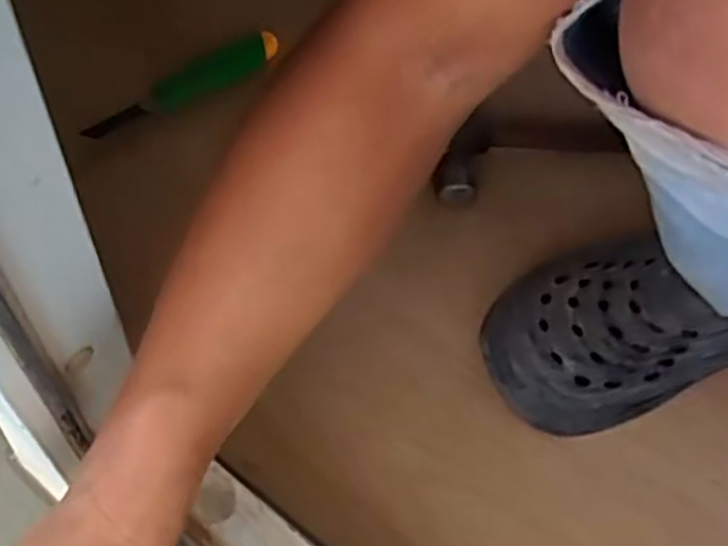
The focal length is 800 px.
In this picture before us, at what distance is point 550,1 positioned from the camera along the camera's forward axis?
0.281m

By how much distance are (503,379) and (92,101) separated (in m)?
0.506

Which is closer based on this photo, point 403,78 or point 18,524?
point 403,78

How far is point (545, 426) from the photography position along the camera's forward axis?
1.914 feet

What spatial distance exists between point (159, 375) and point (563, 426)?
0.341 meters

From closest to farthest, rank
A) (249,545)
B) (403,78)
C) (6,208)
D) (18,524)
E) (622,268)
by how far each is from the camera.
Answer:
1. (6,208)
2. (403,78)
3. (249,545)
4. (18,524)
5. (622,268)

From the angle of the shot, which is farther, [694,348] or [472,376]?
[472,376]

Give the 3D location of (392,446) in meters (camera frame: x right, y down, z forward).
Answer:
(0.018, 0.121, 0.571)

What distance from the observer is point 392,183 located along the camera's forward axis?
356mm

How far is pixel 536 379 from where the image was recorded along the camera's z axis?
561mm

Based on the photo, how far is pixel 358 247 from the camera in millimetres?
360

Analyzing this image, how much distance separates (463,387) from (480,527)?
0.103 meters

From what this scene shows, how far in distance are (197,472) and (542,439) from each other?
312 mm

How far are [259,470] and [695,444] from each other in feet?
0.995

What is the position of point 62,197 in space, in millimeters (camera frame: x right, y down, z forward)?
(-121, -30, 309)

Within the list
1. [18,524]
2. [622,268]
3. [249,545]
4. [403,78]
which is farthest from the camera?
[622,268]

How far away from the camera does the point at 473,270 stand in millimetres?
693

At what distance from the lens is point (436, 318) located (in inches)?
25.83

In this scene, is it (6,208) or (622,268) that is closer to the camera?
(6,208)

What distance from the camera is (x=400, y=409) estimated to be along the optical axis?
58.8cm

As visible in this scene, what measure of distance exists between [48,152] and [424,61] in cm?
15.0

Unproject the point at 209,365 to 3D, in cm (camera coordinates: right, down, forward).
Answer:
(-6.6, 3.9, 33.5)

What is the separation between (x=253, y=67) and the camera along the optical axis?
0.733 meters
